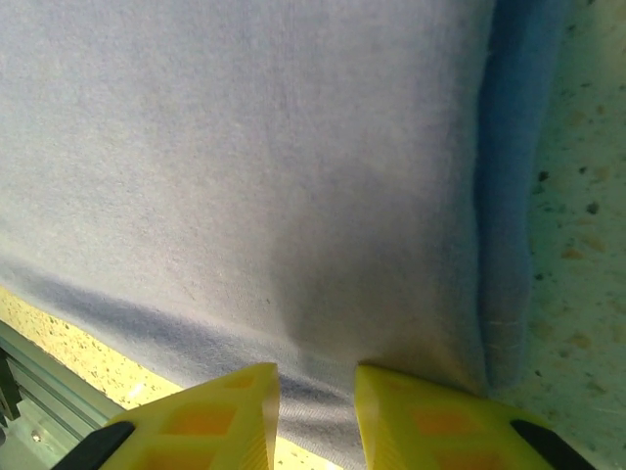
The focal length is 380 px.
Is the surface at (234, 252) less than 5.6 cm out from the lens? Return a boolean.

False

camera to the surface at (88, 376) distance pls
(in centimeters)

It's roughly 19.8 cm from the lens.

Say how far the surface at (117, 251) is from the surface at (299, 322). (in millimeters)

Just about 71 mm.

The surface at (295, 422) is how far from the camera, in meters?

0.108 m from the camera.

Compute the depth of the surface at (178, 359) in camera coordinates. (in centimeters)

Roughly 13.1 cm from the viewpoint.

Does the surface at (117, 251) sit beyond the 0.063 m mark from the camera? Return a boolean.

True

